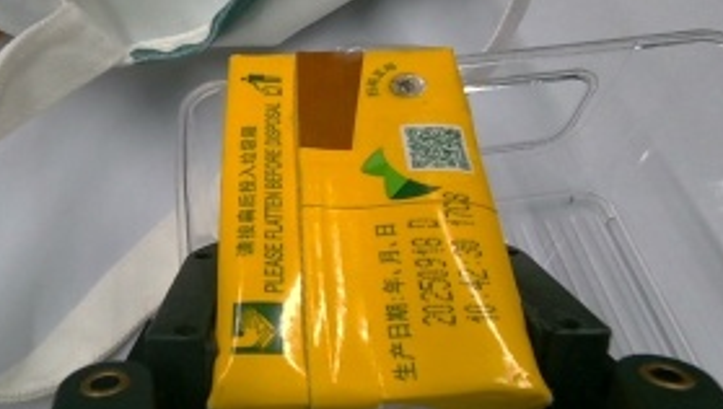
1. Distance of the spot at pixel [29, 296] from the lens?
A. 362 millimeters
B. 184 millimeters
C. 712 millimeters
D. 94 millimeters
B
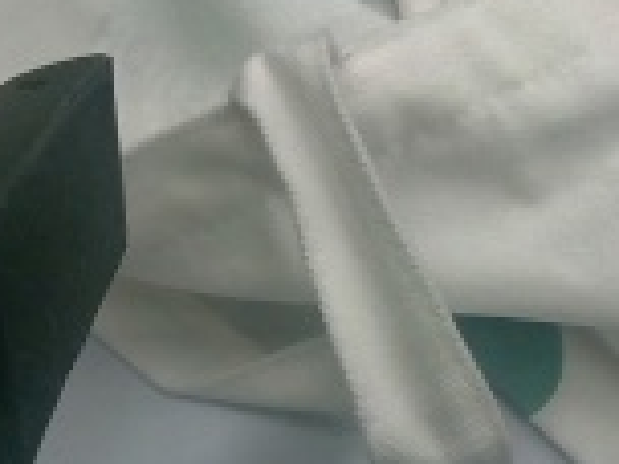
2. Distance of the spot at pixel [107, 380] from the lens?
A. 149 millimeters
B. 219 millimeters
B
